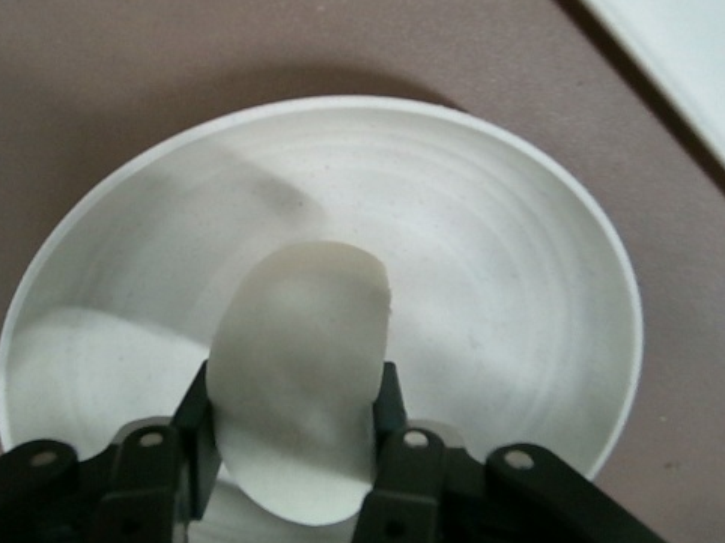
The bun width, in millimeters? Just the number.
37

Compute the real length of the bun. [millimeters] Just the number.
61

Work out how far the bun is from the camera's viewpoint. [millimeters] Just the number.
123

